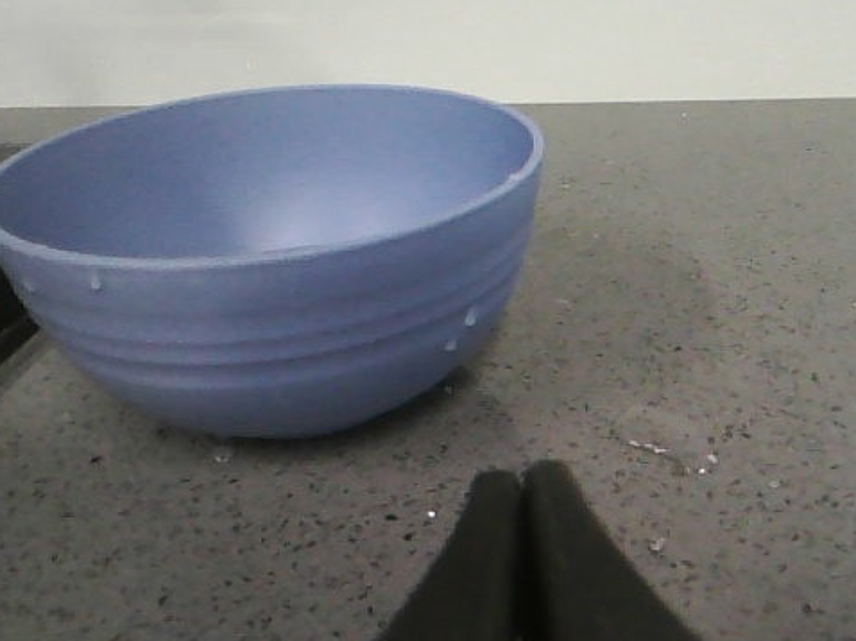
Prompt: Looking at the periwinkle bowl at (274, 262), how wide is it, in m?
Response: 0.120 metres

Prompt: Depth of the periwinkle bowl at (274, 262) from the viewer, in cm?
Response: 17.8 centimetres

